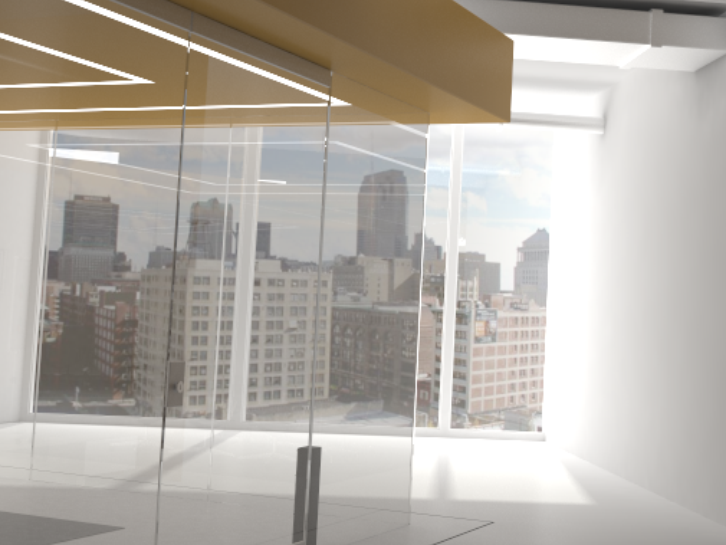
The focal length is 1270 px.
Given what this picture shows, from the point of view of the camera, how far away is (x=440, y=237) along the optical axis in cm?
1777

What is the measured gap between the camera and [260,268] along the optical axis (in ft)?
26.1

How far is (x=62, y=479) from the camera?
634cm

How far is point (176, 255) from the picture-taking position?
713 centimetres

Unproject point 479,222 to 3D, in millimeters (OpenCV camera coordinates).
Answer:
(1637, -708, 17817)

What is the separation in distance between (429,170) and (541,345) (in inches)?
115

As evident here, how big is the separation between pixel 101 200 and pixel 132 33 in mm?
911

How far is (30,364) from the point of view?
20.0ft

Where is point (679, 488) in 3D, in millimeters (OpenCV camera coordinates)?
(2972, 2022, 11955)

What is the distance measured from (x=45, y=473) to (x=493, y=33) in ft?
18.0

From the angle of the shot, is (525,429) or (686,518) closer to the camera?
(686,518)

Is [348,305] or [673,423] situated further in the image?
[673,423]

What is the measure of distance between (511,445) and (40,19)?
12.0 meters

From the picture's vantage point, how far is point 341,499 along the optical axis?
906 centimetres

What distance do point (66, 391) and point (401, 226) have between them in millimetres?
4022

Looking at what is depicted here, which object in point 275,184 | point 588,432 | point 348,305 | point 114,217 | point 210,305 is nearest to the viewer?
point 114,217

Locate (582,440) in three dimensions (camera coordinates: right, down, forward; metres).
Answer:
(2.70, 2.06, 15.65)

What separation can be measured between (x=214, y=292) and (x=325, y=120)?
5.74 feet

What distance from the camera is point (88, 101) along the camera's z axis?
6.39m

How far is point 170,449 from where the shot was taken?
7154 millimetres

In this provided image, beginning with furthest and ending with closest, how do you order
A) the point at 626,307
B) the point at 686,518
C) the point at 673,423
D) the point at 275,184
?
1. the point at 626,307
2. the point at 673,423
3. the point at 686,518
4. the point at 275,184

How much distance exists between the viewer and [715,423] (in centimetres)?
1107

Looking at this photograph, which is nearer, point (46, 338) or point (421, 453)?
point (46, 338)
